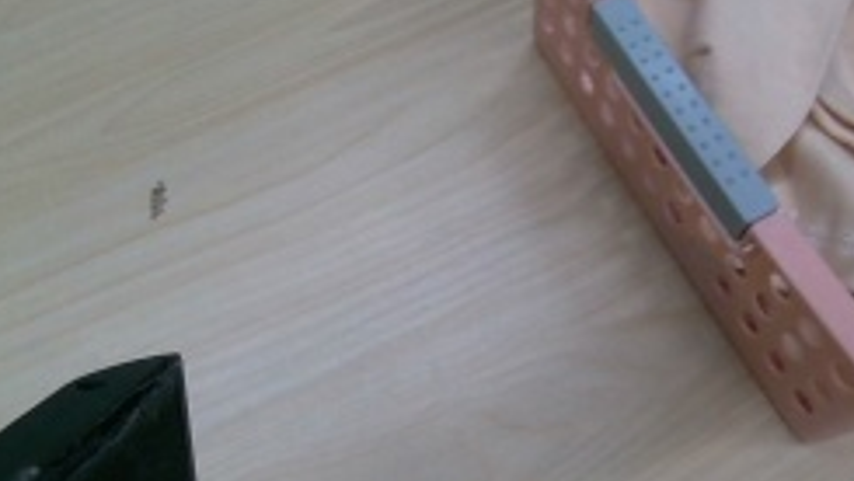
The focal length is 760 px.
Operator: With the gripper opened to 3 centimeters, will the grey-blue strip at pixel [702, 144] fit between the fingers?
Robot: Yes
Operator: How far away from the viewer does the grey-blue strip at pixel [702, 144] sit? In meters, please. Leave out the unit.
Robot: 0.197
